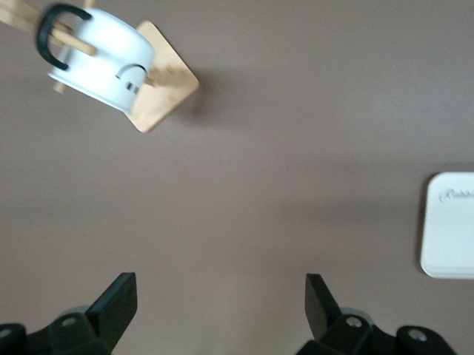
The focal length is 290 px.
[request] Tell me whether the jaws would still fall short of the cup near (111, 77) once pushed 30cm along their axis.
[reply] No
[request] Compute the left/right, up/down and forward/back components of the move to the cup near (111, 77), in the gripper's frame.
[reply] 12.9cm left, then 16.1cm up, then 16.0cm forward
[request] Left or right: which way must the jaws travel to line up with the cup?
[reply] Left
